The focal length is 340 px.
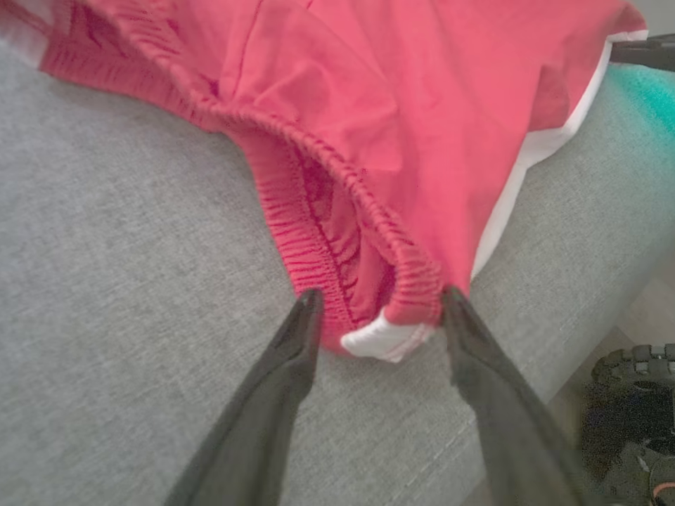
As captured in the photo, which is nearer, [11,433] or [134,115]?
[11,433]

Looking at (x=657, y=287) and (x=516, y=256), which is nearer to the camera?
(x=516, y=256)

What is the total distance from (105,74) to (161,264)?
0.266 ft

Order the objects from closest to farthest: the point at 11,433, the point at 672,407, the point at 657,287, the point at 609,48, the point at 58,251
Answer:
1. the point at 11,433
2. the point at 58,251
3. the point at 609,48
4. the point at 672,407
5. the point at 657,287

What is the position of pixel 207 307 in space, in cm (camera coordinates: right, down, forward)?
(-4.1, 1.8, 11.5)

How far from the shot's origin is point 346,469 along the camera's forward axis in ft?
0.352

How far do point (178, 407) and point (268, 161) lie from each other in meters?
0.083

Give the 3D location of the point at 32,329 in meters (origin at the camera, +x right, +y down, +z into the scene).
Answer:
(-0.087, 0.022, 0.104)

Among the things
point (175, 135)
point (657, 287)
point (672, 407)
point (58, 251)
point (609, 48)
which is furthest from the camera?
point (657, 287)

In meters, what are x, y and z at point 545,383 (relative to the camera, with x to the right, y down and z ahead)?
(0.089, 0.056, 0.135)

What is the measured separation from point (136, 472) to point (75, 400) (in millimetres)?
26

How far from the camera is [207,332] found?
4.42 inches

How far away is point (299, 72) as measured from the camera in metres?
0.124

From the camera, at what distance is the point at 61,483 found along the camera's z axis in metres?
0.092

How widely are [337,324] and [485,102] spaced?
11.1cm

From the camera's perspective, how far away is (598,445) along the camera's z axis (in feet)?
1.298

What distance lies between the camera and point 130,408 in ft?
0.331

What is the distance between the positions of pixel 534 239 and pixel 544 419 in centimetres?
11.7

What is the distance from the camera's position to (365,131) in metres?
0.119

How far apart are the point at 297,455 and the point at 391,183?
93mm

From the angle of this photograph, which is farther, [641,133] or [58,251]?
[641,133]

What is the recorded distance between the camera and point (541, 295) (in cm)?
14.7

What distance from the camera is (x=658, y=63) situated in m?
0.193
